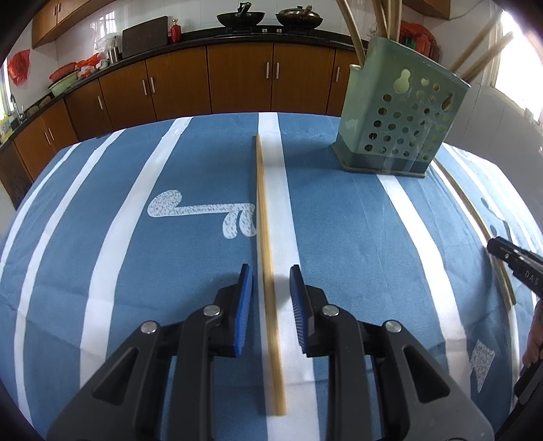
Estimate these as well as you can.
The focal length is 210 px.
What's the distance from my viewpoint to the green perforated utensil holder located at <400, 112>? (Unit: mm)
144
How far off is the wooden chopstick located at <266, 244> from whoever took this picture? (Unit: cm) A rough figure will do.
14
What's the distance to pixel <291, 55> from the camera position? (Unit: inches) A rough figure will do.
35
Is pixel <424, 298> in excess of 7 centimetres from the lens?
Yes.
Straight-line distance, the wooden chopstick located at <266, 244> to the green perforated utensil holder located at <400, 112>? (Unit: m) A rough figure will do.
0.17
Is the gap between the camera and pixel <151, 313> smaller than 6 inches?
Yes.
